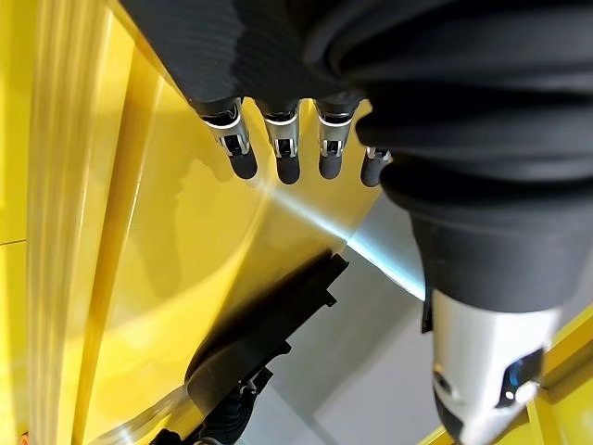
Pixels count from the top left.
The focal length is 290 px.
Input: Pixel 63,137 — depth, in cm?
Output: Roughly 11.1 centimetres from the viewpoint.
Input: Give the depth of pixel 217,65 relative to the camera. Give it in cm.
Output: It's 7.7 centimetres away.
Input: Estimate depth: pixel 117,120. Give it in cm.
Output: About 10.7 centimetres from the camera.
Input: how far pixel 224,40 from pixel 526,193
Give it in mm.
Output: 71 millimetres
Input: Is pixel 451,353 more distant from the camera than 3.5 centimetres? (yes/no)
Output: yes
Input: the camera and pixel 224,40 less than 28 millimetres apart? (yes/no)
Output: no
